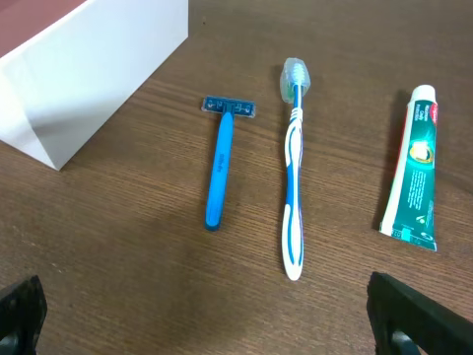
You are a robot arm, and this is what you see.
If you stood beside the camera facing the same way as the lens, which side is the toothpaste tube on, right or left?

right

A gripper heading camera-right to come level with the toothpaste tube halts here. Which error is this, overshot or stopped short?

stopped short

